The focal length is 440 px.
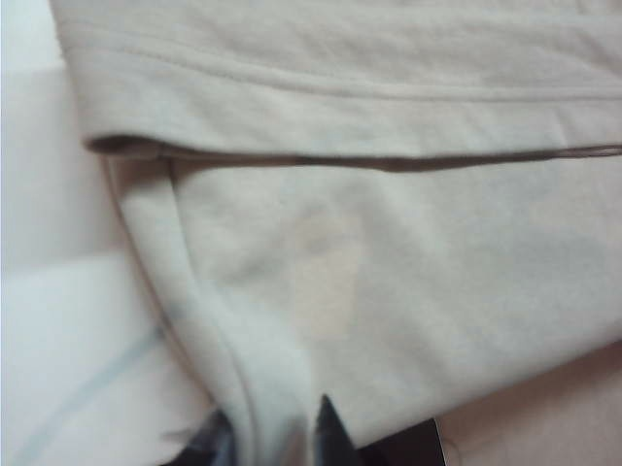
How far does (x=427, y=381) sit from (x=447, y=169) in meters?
0.07

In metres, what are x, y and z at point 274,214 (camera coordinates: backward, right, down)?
(-0.132, -0.013, -0.006)

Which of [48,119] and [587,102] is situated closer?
[48,119]

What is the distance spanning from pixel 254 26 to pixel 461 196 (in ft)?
0.29

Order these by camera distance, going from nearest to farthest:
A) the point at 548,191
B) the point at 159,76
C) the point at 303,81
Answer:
the point at 159,76, the point at 303,81, the point at 548,191

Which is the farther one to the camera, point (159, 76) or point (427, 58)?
point (427, 58)

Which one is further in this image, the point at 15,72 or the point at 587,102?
the point at 587,102

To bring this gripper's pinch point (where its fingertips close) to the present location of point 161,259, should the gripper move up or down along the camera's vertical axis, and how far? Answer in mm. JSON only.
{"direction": "up", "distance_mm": 31}

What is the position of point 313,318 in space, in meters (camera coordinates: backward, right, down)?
(-0.132, -0.002, 0.025)

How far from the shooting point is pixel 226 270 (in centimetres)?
12.6

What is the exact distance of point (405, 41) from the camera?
0.15m

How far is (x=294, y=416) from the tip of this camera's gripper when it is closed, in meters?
0.03

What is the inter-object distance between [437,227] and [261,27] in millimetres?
84

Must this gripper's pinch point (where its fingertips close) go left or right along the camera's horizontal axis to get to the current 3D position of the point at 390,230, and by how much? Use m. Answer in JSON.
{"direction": "right", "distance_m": 0.032}

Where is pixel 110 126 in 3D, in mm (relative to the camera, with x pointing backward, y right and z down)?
(-98, -46, -24)

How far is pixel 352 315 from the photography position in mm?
134

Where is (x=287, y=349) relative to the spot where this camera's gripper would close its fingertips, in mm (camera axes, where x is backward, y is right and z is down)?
(-33, 0, -4)

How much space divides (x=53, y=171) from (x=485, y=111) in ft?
0.46

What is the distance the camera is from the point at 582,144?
178 millimetres

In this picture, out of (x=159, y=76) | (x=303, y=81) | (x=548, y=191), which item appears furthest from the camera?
(x=548, y=191)

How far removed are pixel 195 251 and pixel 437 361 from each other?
82 mm

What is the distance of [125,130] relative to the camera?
0.10 m

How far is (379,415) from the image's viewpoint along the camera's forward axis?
126 mm

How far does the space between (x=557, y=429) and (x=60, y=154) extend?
1251 mm

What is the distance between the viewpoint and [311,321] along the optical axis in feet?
0.43

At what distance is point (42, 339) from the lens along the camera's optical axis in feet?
0.37

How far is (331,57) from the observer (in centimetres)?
14.1
